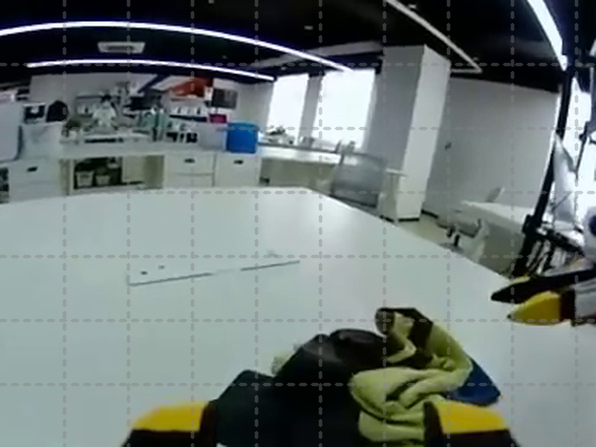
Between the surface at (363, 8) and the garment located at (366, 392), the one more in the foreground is the garment located at (366, 392).
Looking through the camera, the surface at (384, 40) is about 4.13 m away.
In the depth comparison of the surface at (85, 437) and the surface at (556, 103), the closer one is the surface at (85, 437).
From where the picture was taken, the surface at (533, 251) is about 0.77 m away.
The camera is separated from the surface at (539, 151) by 3.54 m.
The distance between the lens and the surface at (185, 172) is 2.29 m.
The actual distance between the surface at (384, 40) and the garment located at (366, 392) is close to 5.00 m.
